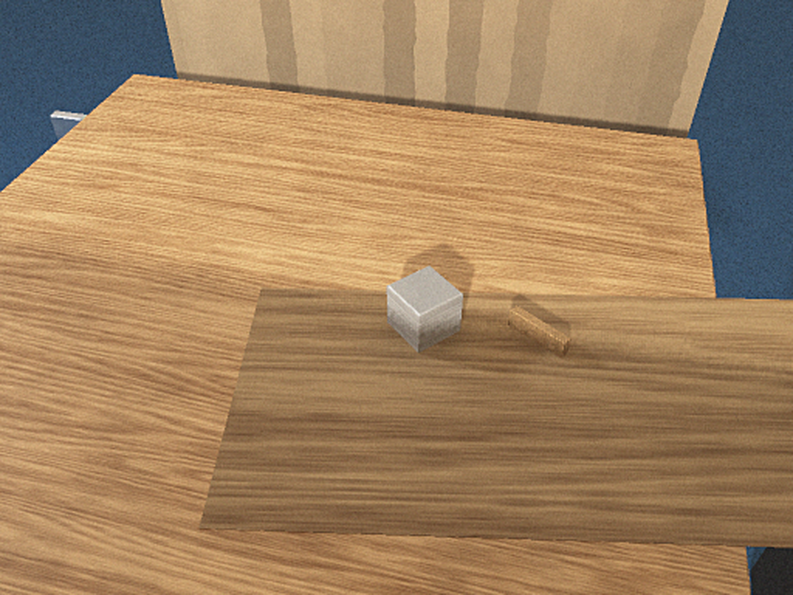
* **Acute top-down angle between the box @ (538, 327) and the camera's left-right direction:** 45°
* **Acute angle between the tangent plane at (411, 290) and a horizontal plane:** 0°
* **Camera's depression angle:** 43°
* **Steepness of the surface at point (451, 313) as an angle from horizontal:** 90°
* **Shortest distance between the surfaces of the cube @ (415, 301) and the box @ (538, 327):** 4.3 centimetres
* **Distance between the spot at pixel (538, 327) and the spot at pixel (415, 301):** 10.7 centimetres
